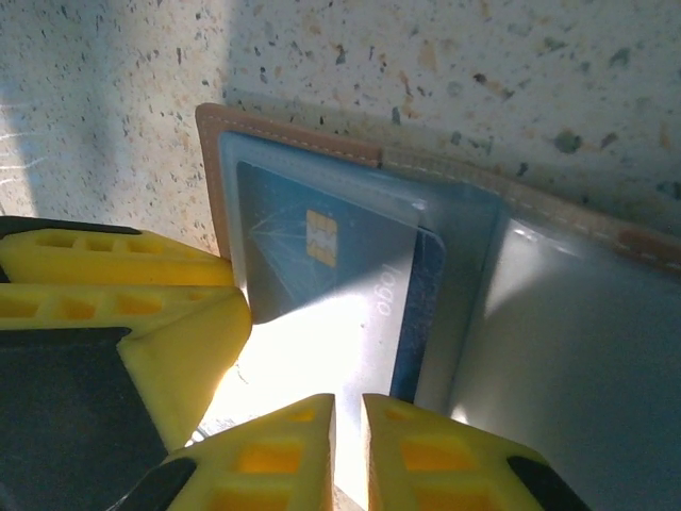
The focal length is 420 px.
depth reading for the spot at (603, 485) = 72 mm
the credit card at pixel (319, 266) range from camera = 92 mm
the spot at (87, 442) camera range = 87 mm
the spot at (199, 224) vs the spot at (426, 244) nearer camera = the spot at (426, 244)
camera range to the spot at (551, 139) = 64 mm
the spot at (490, 394) distance from lens = 81 mm
